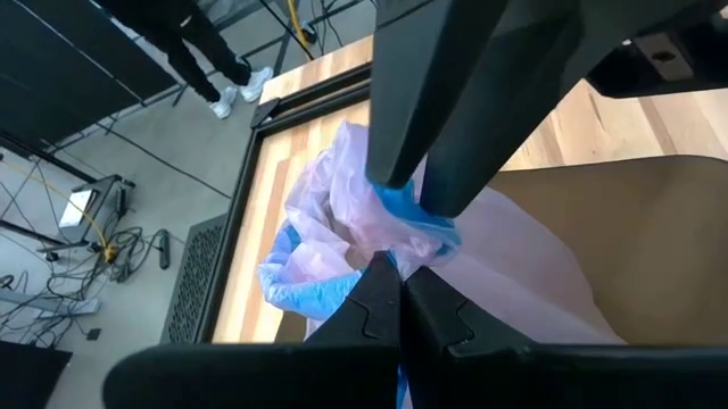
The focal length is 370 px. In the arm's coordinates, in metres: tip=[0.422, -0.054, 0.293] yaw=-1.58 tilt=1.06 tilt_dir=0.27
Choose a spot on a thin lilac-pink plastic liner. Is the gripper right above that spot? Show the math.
Thin lilac-pink plastic liner: at (340, 216)
Going straight down, the gripper lands at: (528, 407)
Gap right in the image: about -0.017 m
Gap up in the image: about 0.020 m
Image right, in the arm's axes = (cos(yaw), sin(yaw)) = (cos(-1.58), sin(-1.58)) = (-0.009, -1.000)
Image up, in the arm's axes = (-sin(yaw), cos(yaw)) = (1.000, -0.009)
Move = gap right * image right + gap up * image up = -0.017 * (-0.009, -1.000) + 0.020 * (1.000, -0.009) = (0.020, 0.017) m
Goal = tip + move = (0.422, -0.054) + (0.020, 0.017) = (0.442, -0.037) m
Distance to move = sqrt(0.020^2 + 0.017^2) = 0.026 m
Lined up (within 0.02 m)? 0.026 >= 0.02, so no
